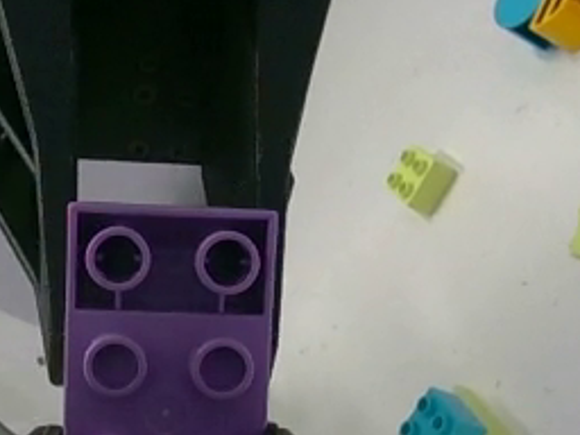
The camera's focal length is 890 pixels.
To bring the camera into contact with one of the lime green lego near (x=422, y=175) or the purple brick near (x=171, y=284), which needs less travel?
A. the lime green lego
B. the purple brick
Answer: B
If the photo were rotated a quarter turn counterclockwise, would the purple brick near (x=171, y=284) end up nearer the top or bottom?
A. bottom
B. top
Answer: A
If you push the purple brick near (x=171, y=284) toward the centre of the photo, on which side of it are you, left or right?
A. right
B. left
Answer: B
